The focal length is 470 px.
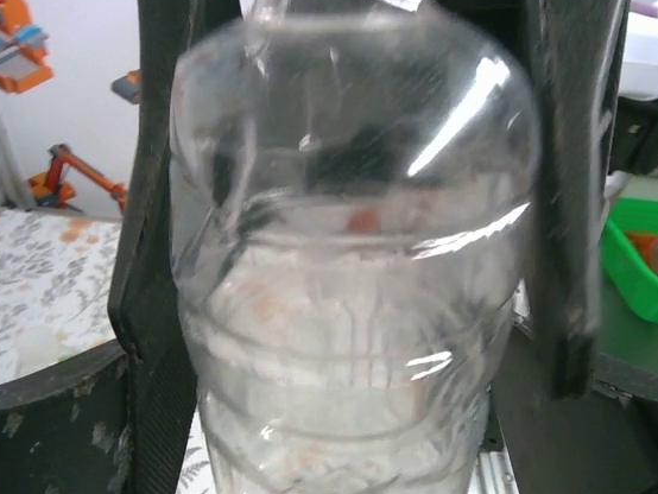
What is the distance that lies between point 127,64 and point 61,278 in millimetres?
334

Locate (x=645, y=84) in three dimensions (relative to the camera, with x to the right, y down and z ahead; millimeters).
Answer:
(245, -125, 352)

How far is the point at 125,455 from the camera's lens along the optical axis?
88mm

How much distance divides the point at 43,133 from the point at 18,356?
0.394 m

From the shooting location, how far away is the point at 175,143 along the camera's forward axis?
90mm

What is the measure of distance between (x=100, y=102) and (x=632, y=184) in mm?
941

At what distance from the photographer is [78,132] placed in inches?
30.61

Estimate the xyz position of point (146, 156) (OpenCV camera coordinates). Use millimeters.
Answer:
(-35, -18, 91)

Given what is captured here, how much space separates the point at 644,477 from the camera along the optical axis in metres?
0.065

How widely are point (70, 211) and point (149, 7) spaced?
0.859 m

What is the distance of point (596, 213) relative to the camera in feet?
0.219

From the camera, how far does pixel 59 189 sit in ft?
2.797

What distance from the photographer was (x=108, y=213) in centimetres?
88.2

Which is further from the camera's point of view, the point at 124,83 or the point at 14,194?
the point at 14,194

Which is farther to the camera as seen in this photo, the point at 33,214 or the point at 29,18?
the point at 33,214

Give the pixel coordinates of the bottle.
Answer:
(355, 261)

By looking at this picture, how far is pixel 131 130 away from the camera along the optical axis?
769 mm

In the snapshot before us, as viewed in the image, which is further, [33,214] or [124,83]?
[33,214]
